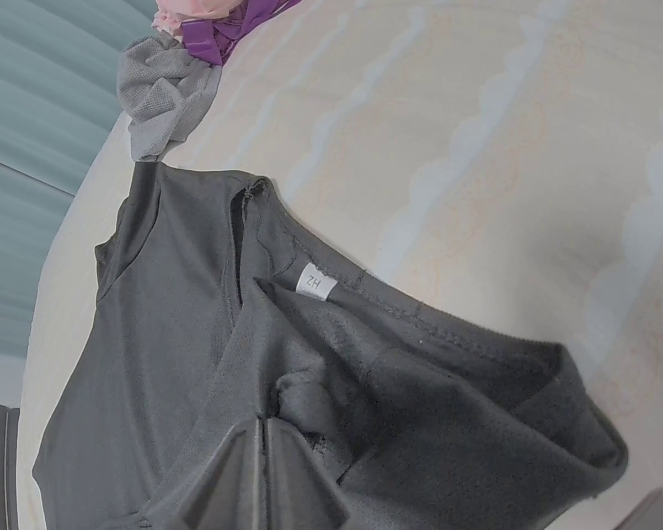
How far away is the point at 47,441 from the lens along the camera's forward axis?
9.61 inches

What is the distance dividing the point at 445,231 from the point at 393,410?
0.224 feet

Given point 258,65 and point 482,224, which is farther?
point 258,65

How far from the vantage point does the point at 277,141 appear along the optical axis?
0.187 m

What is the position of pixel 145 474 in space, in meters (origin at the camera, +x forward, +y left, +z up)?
(0.135, 0.116, -0.143)

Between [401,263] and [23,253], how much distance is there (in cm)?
207.2

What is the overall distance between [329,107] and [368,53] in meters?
0.050

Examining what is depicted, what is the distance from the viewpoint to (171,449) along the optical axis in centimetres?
13.5

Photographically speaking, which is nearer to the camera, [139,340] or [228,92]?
[139,340]

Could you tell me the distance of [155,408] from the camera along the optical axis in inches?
6.07

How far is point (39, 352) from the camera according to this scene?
0.438 metres

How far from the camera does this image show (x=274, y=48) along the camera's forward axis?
0.821 ft

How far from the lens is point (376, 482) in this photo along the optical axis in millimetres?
84

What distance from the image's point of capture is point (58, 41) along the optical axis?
679 mm

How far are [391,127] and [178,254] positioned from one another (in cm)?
16.5

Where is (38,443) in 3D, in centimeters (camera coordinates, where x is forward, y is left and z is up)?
(29.2, 53.0, -34.8)

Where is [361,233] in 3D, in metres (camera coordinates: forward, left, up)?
(0.131, -0.013, 0.014)

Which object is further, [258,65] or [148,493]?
[258,65]

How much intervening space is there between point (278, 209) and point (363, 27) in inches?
6.37

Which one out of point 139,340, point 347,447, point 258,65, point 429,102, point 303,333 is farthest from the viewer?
point 258,65

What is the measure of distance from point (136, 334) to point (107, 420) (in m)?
0.090

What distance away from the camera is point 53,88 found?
77.6 cm

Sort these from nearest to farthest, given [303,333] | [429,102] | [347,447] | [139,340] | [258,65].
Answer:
[347,447] < [303,333] < [429,102] < [139,340] < [258,65]
